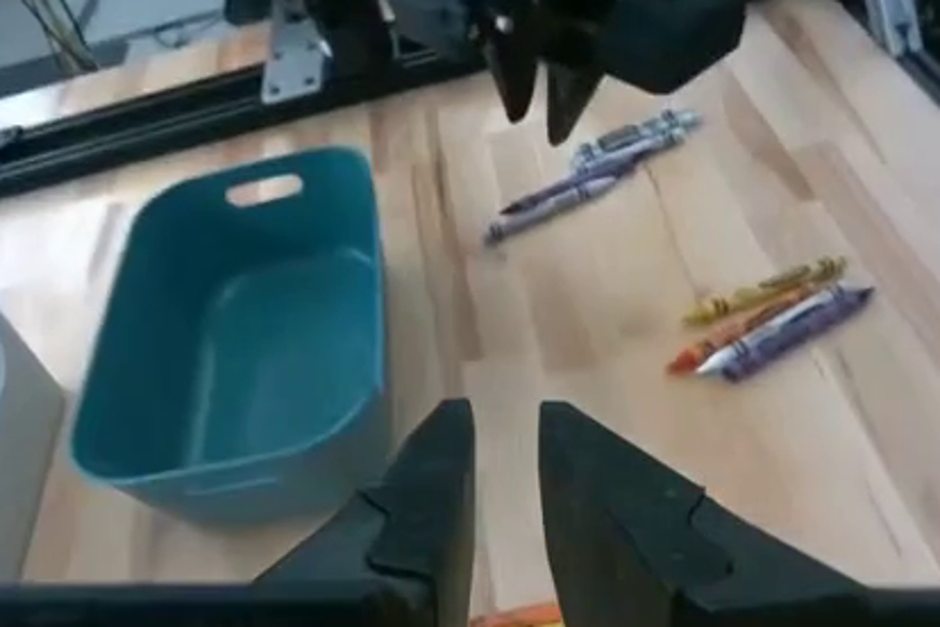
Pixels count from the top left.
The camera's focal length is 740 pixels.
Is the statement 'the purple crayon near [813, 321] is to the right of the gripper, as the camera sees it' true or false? True
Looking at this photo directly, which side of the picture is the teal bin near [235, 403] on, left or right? Left
